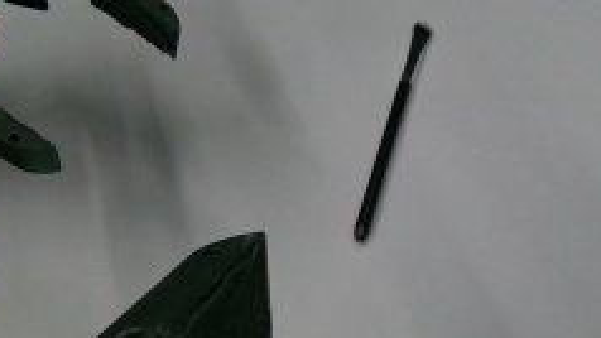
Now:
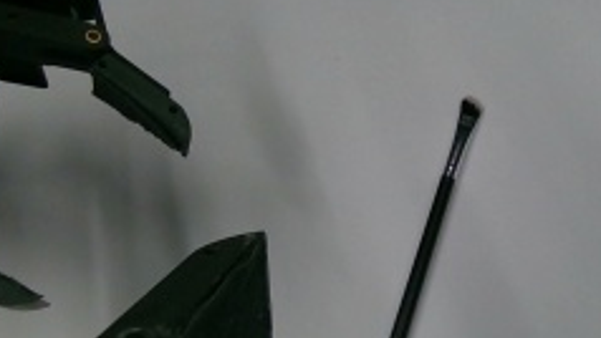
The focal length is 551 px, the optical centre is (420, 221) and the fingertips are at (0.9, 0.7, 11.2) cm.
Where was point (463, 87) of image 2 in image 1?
[415, 18]
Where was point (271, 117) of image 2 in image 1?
[244, 55]
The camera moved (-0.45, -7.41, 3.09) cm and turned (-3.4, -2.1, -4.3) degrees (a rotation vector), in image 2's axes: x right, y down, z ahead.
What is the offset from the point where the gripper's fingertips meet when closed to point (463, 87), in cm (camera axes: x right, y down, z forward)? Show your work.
In image 1: (415, 18)
Lens distortion: small
Without the rotation = (415, 18) rotated by (3.4, 2.1, 4.3) degrees = (452, -19)
Parallax in y = -19 - 87 = -106 px
Pixels from centre = -19 - 221 = -240 px
Depth = (focal length * move down - pixels from centre * move ahead) / parallax = (551 * (-7.41) - (-240) * 3.09) / (-106) = (-4082.91 - (-741.6)) / (-106) = -3341.31 / (-106) = 31.5 cm
Right of the camera = (x - centre x) * depth / focal length = (463 - 420) * 31.5 / 551 = 2.5 cm
Down from the camera = (y - centre y) * depth / focal length = (87 - 221) * 31.5 / 551 = -7.7 cm
Offset = (right, down, depth) - fingertips = (2.5, -7.7, 31.5) - (0.9, 0.7, 11.2) = (1.6, -8.4, 20.3) cm
If I closed now, would that point be between the fingertips? no
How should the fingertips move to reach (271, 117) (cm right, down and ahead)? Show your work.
In image 1: (244, 55)
Lens distortion: small
Without the rotation = (244, 55) rotated by (3.4, 2.1, 4.3) degrees = (277, 8)
Parallax in y = 8 - 117 = -109 px
Pixels from centre = 8 - 221 = -213 px
Depth = (focal length * move down - pixels from centre * move ahead) / parallax = (551 * (-7.41) - (-213) * 3.09) / (-109) = (-4082.91 - (-658.17)) / (-109) = -3424.74 / (-109) = 31.4 cm
Right of the camera = (x - centre x) * depth / focal length = (271 - 420) * 31.4 / 551 = -8.5 cm
Down from the camera = (y - centre y) * depth / focal length = (117 - 221) * 31.4 / 551 = -5.9 cm
Offset = (right, down, depth) - fingertips = (-8.5, -5.9, 31.4) - (0.9, 0.7, 11.2) = (-9.4, -6.6, 20.2) cm
If I closed now, would that point be between the fingertips? no
